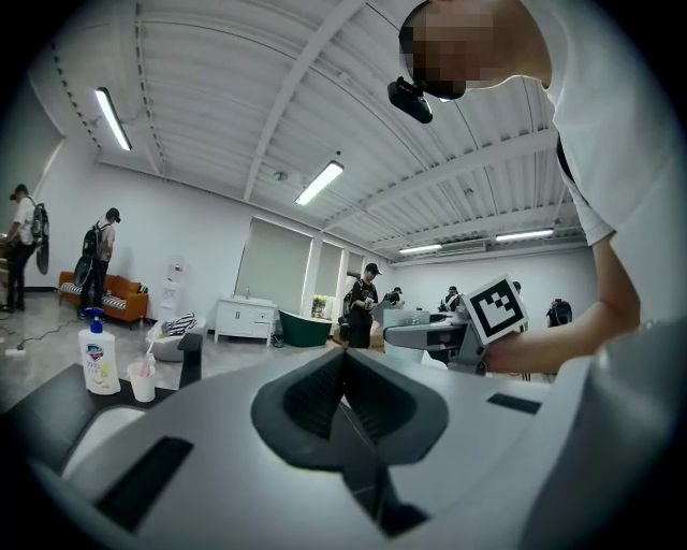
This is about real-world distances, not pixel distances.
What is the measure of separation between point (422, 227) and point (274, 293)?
12.183ft

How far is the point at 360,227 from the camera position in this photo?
397.8cm

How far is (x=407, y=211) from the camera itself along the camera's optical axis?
9.699 ft

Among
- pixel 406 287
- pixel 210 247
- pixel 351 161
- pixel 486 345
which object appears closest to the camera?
pixel 486 345

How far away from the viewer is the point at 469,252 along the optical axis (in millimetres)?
3591

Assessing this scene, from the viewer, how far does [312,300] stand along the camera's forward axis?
3.940 meters

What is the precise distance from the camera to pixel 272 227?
345.6 centimetres

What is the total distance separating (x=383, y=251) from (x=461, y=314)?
4942 mm

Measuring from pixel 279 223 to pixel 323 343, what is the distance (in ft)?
9.368

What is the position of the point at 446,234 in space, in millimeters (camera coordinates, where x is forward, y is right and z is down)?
(3194, 2294, -818)

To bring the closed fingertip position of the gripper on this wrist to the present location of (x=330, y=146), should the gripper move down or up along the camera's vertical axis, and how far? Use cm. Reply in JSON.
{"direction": "up", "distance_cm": 163.8}

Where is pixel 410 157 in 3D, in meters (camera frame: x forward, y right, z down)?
(1.726, 0.866, -1.460)

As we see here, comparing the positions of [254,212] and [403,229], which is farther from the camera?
[403,229]

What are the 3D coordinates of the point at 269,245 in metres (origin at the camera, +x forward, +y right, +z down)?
(3.415, -1.629, -0.583)

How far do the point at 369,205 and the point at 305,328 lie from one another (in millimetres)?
2571

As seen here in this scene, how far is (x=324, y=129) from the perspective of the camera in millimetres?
1493

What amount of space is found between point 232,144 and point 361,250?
4022 millimetres

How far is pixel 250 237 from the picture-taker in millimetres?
3154

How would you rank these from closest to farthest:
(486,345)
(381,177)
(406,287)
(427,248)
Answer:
(486,345)
(381,177)
(427,248)
(406,287)

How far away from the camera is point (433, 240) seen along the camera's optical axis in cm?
397.6

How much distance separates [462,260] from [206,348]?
589.2 cm

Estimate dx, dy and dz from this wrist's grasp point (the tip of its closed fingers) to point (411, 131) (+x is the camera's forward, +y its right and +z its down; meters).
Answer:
(1.250, 0.745, -1.587)

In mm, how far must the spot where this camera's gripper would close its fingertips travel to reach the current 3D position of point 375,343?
3289

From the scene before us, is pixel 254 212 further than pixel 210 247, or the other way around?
pixel 254 212

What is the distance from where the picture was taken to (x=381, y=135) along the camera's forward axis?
1.499 metres

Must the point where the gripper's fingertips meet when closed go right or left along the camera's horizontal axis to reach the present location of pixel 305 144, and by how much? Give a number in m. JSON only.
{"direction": "left", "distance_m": 0.484}

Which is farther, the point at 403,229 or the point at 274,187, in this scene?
the point at 403,229
